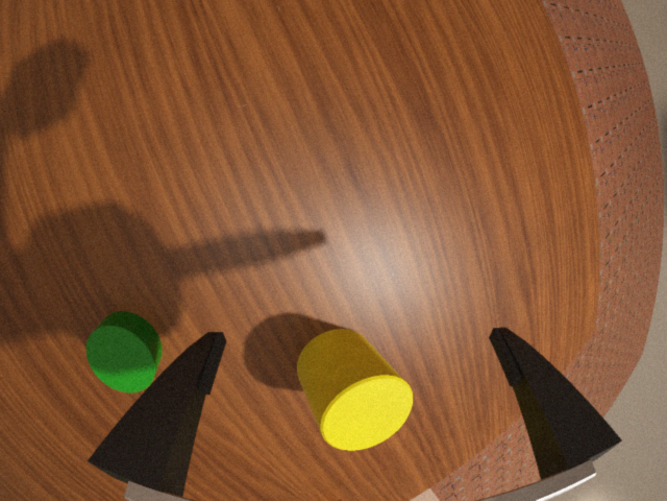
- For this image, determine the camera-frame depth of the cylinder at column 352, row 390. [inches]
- About 5.0 inches.
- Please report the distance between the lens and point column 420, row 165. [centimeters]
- About 18.0 centimeters.
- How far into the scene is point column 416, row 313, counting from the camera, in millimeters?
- About 201 millimeters.
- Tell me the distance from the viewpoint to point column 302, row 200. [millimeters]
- About 162 millimeters.
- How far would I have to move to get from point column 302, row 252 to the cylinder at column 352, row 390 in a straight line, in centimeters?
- About 7.9 centimeters.
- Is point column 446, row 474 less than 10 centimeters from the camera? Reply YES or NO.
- NO.
